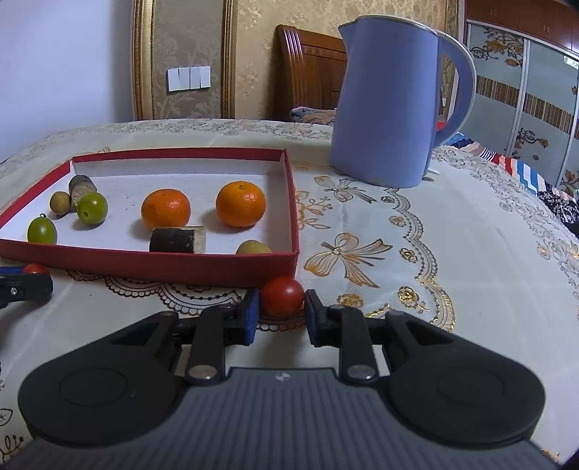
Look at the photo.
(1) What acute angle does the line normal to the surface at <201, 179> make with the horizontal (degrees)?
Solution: 87°
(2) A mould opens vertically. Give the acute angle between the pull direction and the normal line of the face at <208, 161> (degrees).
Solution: 77°
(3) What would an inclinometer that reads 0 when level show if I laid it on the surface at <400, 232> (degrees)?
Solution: 0°
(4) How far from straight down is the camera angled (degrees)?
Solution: 54°
